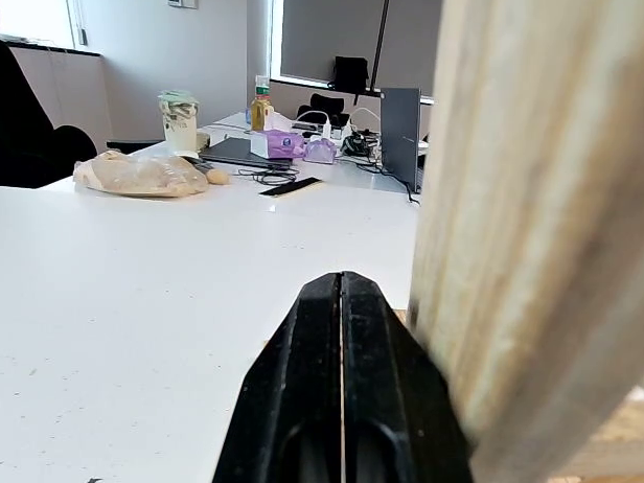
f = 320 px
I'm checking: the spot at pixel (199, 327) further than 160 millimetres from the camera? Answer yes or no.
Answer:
yes
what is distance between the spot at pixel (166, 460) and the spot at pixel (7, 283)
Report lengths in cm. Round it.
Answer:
26
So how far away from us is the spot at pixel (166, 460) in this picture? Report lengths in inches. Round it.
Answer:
7
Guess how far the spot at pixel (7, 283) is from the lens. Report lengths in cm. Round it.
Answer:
31
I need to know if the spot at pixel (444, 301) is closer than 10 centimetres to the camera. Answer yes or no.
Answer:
yes
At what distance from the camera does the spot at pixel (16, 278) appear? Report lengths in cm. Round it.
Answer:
32
